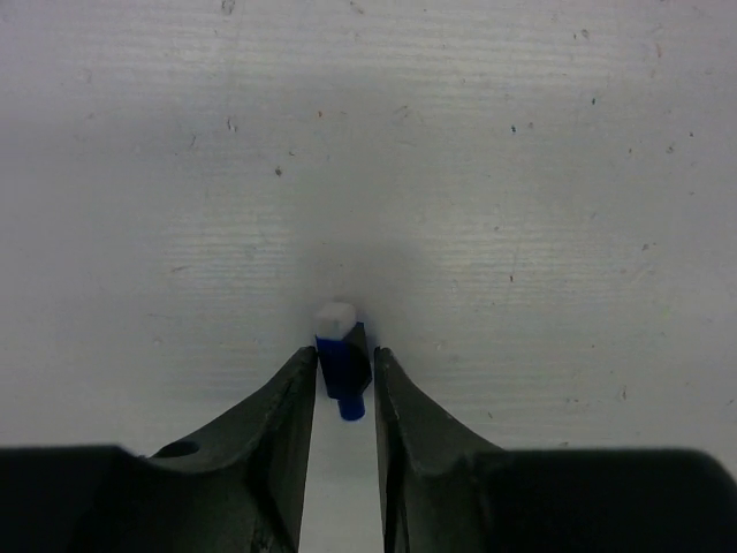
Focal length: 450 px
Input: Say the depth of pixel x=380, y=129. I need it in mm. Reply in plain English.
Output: About 131 millimetres from the camera.
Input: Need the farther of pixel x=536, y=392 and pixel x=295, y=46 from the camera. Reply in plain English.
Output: I'd go with pixel x=536, y=392.
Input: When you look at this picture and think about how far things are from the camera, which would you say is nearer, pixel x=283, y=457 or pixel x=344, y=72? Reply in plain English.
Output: Pixel x=283, y=457 sits closer.
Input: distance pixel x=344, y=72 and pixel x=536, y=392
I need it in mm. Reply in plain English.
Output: Somewhere around 126 millimetres.
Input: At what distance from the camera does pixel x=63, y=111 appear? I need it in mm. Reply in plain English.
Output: Roughly 127 millimetres from the viewpoint.
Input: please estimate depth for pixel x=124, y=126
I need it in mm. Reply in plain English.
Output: I'd say 129 millimetres.
